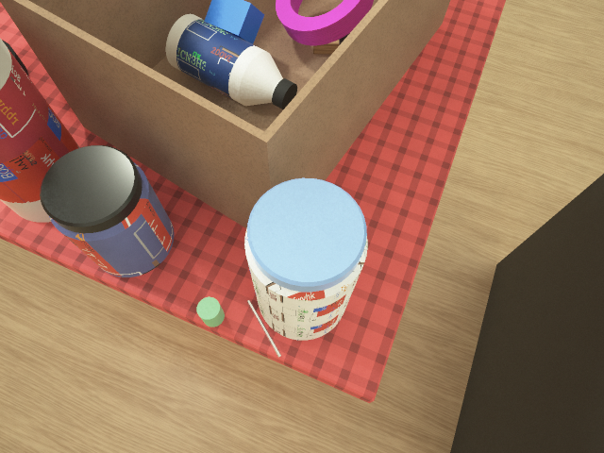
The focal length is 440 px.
The distance from the camera to the surface at 365,446 is 116.5 cm.
A straight line from the bottle located at 226,63 to the jar located at 108,209 would be 21.6 cm long.
The distance between the lens and the surface at 56,163 is 34.2 cm.
The range from the camera to the jar located at 108,209 is 32.6 cm.
